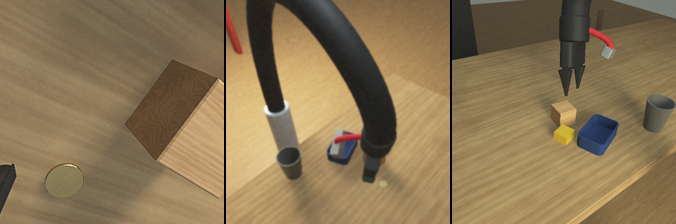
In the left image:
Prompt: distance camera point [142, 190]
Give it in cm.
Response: ~19.8 cm

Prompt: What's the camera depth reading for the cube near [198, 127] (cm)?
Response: ~13.7 cm

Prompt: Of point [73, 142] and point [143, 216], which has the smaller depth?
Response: Point [73, 142]

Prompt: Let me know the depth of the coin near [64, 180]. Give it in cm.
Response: ~17.7 cm

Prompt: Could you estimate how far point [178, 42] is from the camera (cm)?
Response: ~17.0 cm

